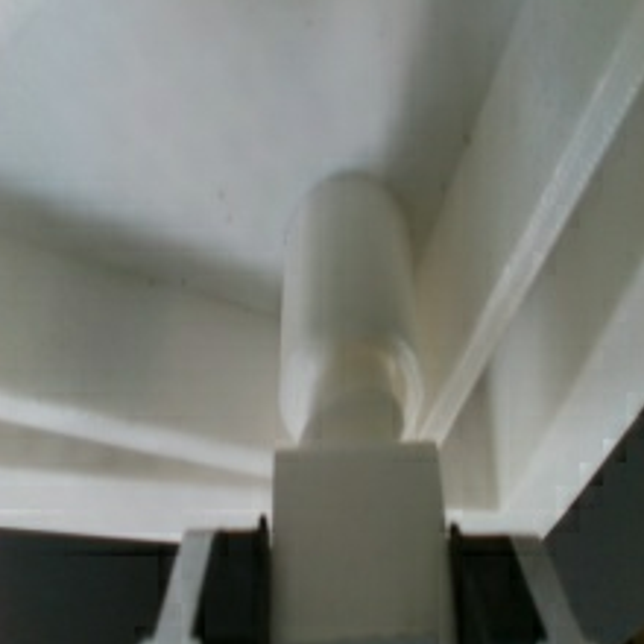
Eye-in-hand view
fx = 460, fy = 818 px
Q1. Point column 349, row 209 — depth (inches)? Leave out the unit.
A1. 4

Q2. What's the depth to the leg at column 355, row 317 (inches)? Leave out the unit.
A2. 3

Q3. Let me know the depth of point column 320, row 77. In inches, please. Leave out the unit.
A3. 4

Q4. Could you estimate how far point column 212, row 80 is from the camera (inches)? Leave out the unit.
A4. 4

